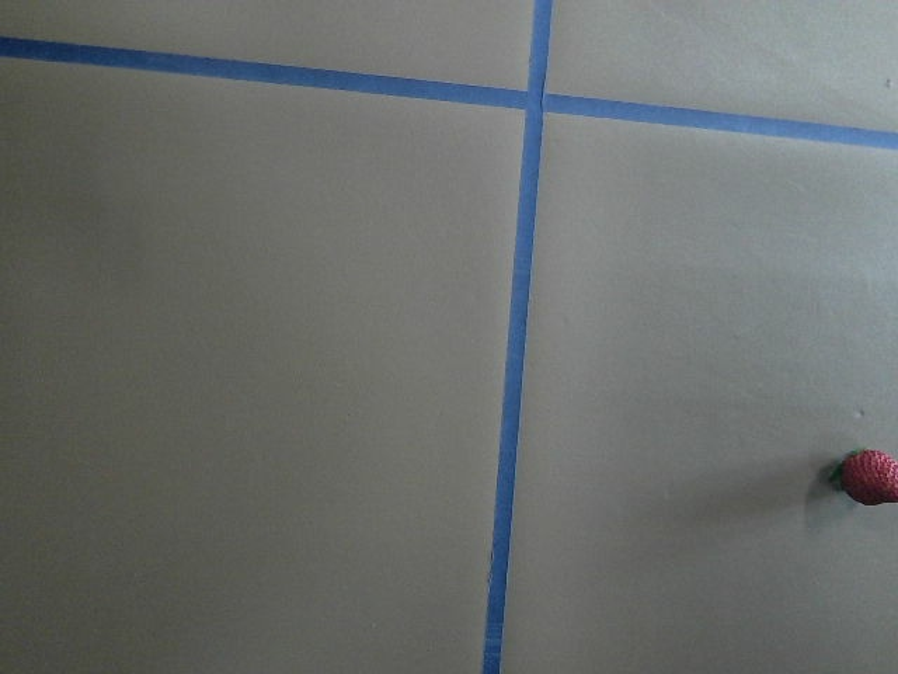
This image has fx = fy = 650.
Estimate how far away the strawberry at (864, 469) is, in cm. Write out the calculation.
Actual span ≈ 2.9 cm
Endpoints: (864, 450), (864, 503)
Apparent span = 503 − 450 = 53 px
Distance from the camera = focal length × actual span ÷ apparent span = 650 × 2.9 ÷ 53 = 35.6 cm
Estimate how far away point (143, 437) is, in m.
0.343
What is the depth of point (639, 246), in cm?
36.4
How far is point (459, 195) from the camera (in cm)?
35.4
